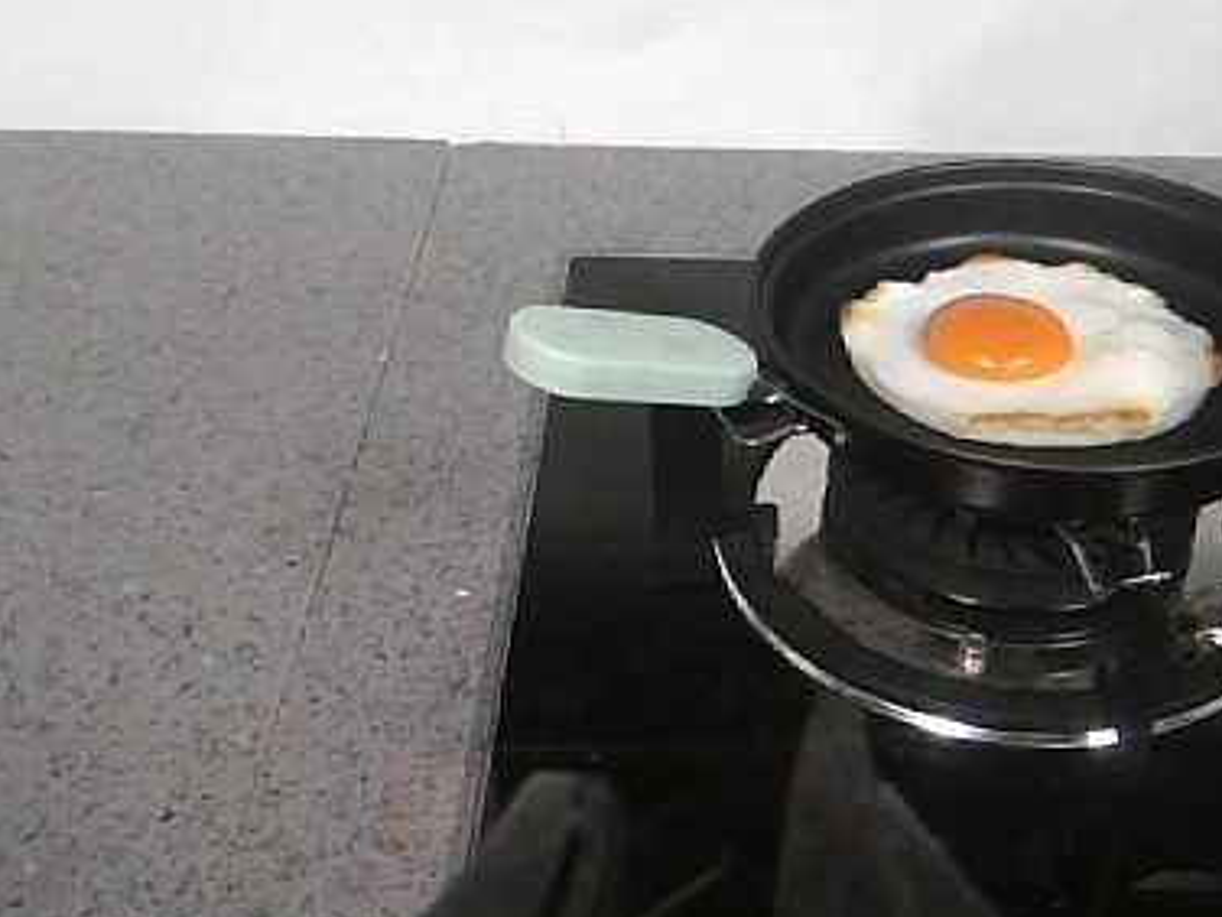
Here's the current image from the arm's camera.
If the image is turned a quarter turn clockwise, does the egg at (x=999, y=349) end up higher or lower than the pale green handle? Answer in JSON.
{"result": "lower"}
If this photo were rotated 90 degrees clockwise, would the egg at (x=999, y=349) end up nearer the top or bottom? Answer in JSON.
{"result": "bottom"}
